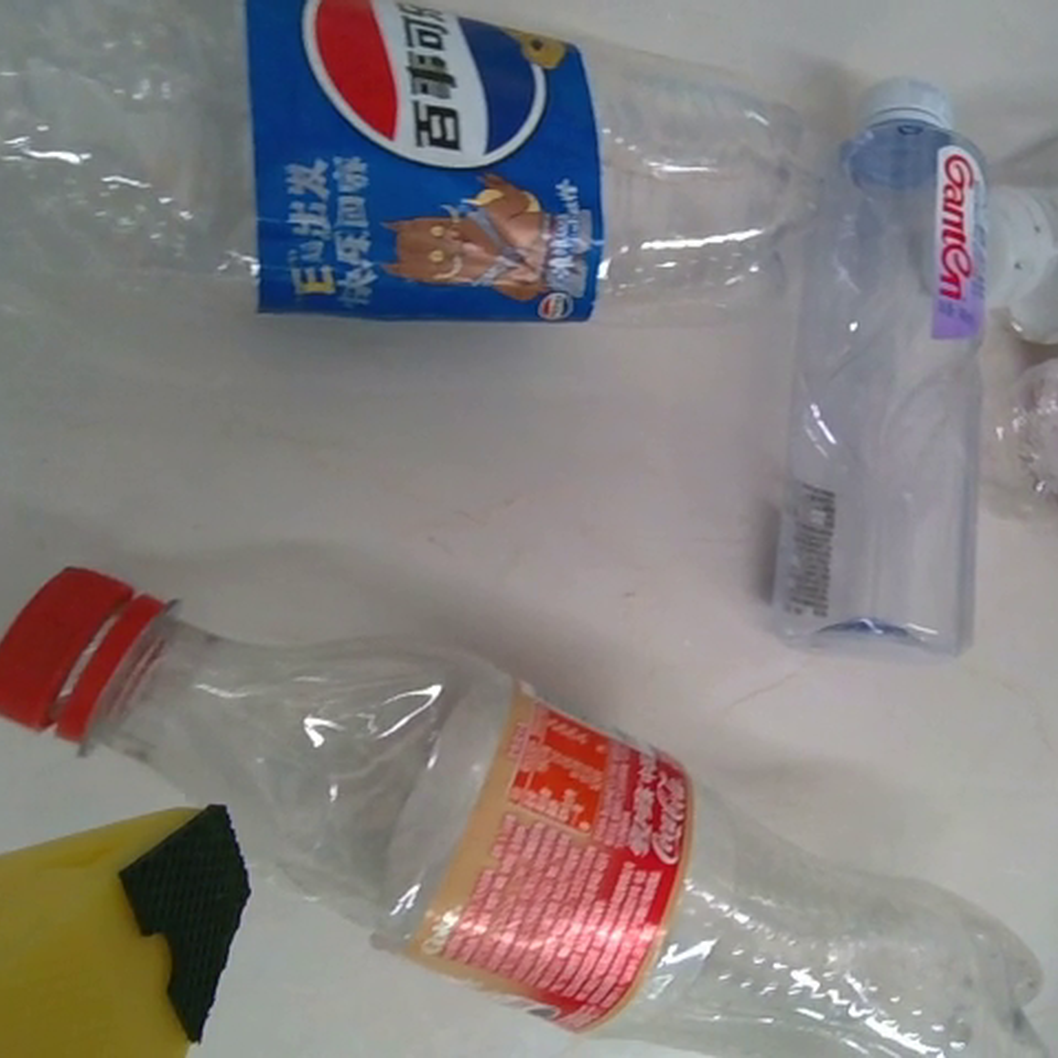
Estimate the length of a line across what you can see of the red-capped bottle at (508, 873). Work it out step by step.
Physical size ≈ 5.2 cm
Opposite edges: (456, 977), (584, 723)
Apparent size = √((584 − 456)² + (977 − 723)²) = 284 px
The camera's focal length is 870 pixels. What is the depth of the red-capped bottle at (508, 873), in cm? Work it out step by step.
Depth = focal length × physical size / apparent size = 870 × 5.2 / 284 = 15.9 cm
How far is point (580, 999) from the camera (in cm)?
16.5
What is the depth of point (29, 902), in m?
0.070
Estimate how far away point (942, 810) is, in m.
0.281
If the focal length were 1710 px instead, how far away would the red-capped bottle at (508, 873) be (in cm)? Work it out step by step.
Depth = focal length × physical size / apparent size = 1710 × 5.2 / 284 = 31.3 cm
